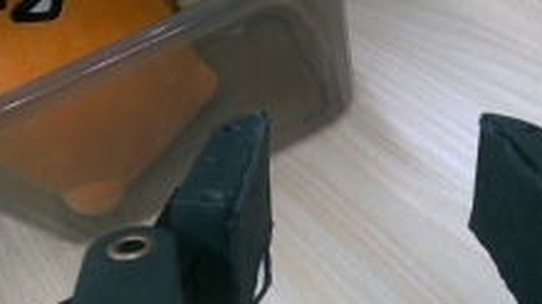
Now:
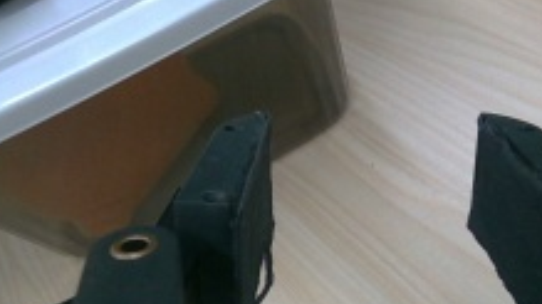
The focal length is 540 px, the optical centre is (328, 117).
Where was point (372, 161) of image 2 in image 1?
[376, 154]
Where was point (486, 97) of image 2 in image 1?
[489, 94]
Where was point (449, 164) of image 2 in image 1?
[452, 159]
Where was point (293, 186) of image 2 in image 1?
[298, 177]
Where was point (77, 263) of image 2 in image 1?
[74, 250]
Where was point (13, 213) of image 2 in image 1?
[17, 197]
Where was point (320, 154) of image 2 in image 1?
[324, 145]
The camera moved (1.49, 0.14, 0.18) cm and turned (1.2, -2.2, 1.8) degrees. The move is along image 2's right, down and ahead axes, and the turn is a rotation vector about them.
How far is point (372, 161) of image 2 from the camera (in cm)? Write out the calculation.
In image 1: (376, 154)
Lens distortion: small
Corrected for the turn = (376, 154) rotated by (-1.2, 2.2, -1.8) degrees = (398, 164)
Parallax in x = 398 - 372 = 26 px
Pixels from centre = 398 - 328 = 70 px
Depth = (focal length * move right - pixels from centre * move ahead) / parallax = (540 * 1.49 - 70 * 0.18) / 26 = (804.6 - 12.6) / 26 = 792 / 26 = 30.5 cm
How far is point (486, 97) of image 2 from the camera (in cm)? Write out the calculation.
In image 1: (489, 94)
Lens distortion: small
Corrected for the turn = (489, 94) rotated by (-1.2, 2.2, -1.8) degrees = (511, 100)
Parallax in x = 511 - 486 = 25 px
Pixels from centre = 511 - 328 = 183 px
Depth = (focal length * move right - pixels from centre * move ahead) / parallax = (540 * 1.49 - 183 * 0.18) / 25 = (804.6 - 32.94) / 25 = 771.66 / 25 = 30.9 cm
